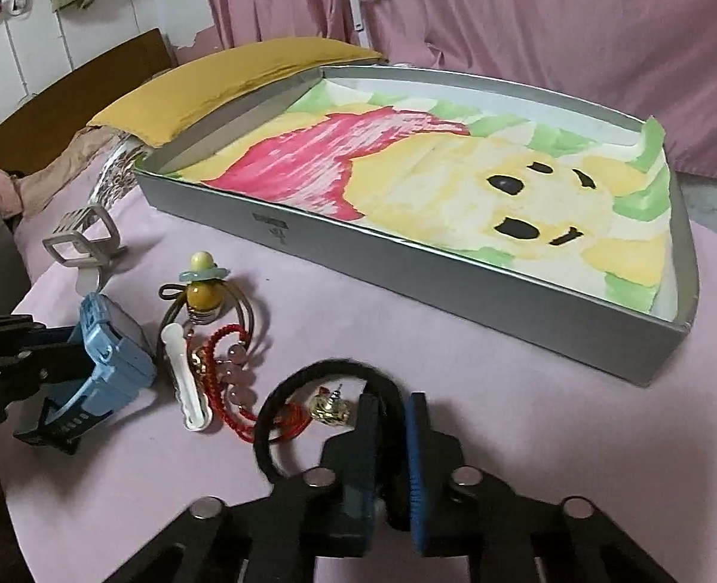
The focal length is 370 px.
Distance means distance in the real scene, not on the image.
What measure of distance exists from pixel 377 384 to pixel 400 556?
0.206ft

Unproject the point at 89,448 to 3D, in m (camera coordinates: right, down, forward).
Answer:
(-0.135, 0.074, 0.133)

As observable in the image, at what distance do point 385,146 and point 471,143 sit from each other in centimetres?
6.5

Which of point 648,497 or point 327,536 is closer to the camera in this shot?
point 327,536

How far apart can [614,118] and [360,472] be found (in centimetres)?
33.2

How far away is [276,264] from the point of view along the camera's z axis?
19.3 centimetres

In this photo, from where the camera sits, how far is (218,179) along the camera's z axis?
10.37 inches

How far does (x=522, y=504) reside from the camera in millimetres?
65

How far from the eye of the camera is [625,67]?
2.412 feet

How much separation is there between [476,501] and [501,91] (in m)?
0.338

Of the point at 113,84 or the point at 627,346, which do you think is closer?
the point at 627,346

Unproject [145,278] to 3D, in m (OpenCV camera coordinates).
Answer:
(-0.136, -0.010, 0.207)

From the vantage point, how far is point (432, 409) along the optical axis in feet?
0.423

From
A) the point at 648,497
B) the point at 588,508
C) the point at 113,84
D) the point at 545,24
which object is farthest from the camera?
the point at 113,84

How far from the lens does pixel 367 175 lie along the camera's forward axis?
0.767ft

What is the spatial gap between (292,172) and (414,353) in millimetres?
168

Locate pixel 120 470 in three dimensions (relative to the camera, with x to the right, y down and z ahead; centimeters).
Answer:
(-10.9, 7.7, 12.5)

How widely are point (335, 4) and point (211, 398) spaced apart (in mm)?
1518

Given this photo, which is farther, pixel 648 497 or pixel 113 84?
pixel 113 84

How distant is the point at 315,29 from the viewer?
1.310 m

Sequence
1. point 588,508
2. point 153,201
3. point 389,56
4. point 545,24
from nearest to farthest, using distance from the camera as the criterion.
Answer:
point 588,508
point 153,201
point 545,24
point 389,56

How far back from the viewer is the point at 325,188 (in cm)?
22.9

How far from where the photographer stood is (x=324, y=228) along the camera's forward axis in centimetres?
15.1
